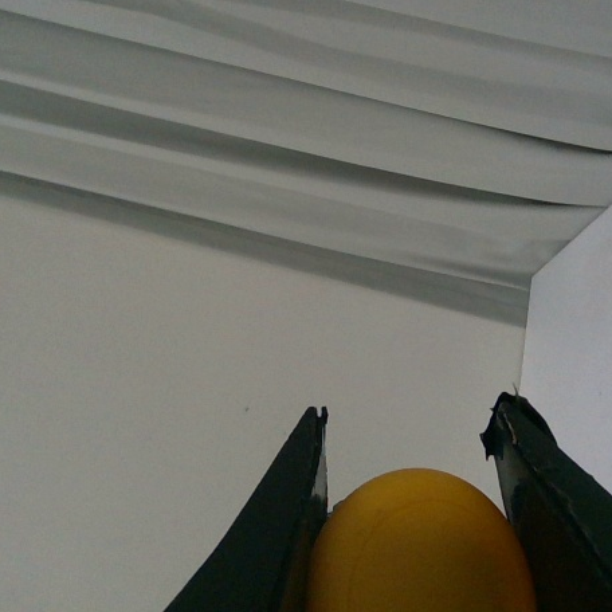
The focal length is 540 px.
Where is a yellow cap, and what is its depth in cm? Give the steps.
Position in the image: (419, 545)
Endpoints: (317, 540), (517, 540)
Apparent size = 517 − 317 = 200 px
Physical size ≈ 3.1 cm
Distance from the camera = focal length × physical size / apparent size = 540 × 3.1 / 200 = 8.4 cm
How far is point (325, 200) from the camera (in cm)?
77.2
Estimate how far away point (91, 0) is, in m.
0.489
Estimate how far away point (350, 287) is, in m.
0.917
